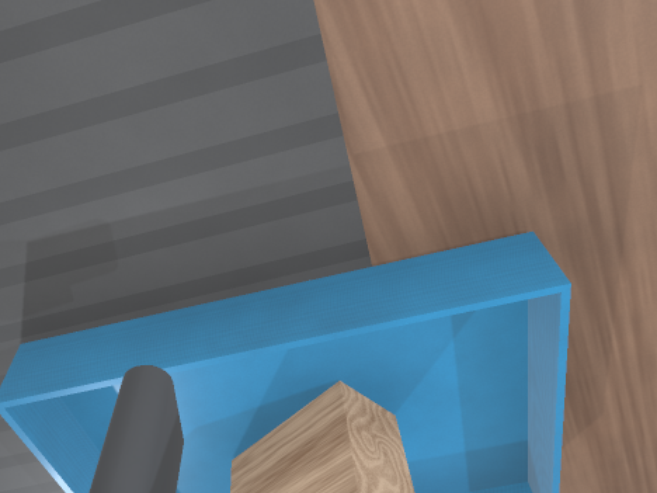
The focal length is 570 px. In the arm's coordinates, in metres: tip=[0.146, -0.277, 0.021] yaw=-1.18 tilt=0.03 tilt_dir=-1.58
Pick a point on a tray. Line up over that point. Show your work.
Tray: at (426, 374)
Going straight down, the gripper lands at: (349, 118)
Gap right in the image ≈ 0.039 m
Gap up in the image ≈ -0.121 m
Image right, in the arm's axes = (cos(yaw), sin(yaw)) = (cos(-1.18), sin(-1.18)) = (0.381, -0.925)
Image up, in the arm's axes = (-sin(yaw), cos(yaw)) = (0.925, 0.381)
Move = gap right * image right + gap up * image up = 0.039 * (0.381, -0.925) + (-0.121) * (0.925, 0.381) = (-0.097, -0.082) m
Target = tip + move = (0.146, -0.277) + (-0.097, -0.082) = (0.049, -0.359) m
Distance to move = sqrt((-0.097)^2 + (-0.082)^2) = 0.127 m
Already lined up (within 0.02 m)? 0.127 >= 0.02, so no
